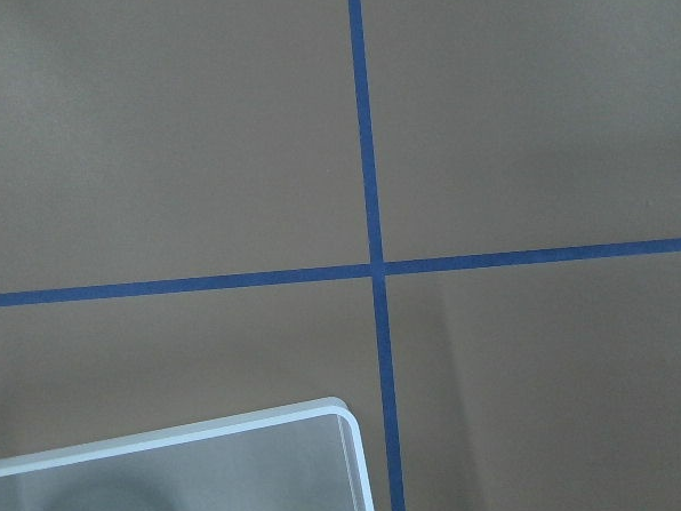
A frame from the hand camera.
estimated depth of the point at [279, 409] (m):
0.391
the point at [210, 248] camera depth (m):
0.407
the point at [279, 409] to the point at [674, 133] dist (m):
0.366
lens-to-point at [593, 416] distance (m):
0.384
d(the point at [319, 303], the point at [131, 270]) (m):
0.146
line length the point at [578, 328] to the point at [593, 416] (m):
0.064
